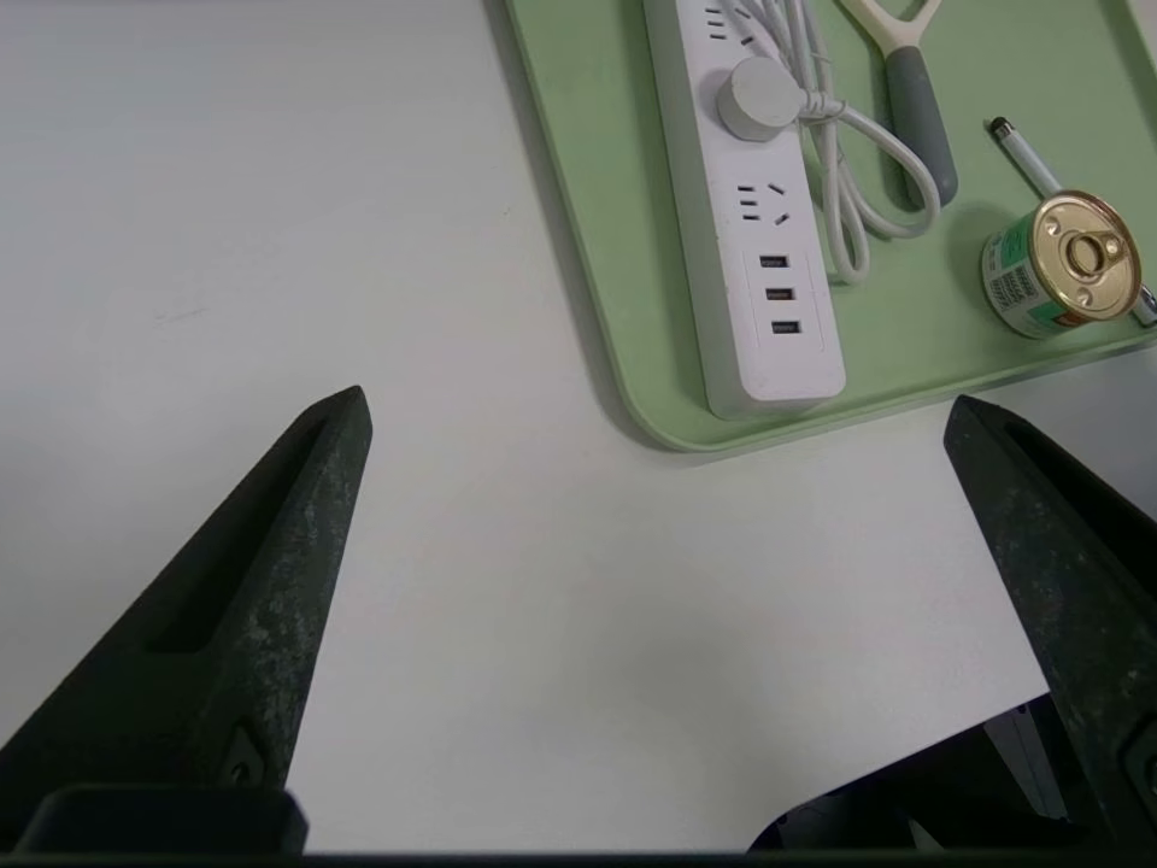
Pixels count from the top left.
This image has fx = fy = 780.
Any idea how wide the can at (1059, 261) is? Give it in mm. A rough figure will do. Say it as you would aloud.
seventy-three millimetres
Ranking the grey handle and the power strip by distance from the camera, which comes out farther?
the grey handle
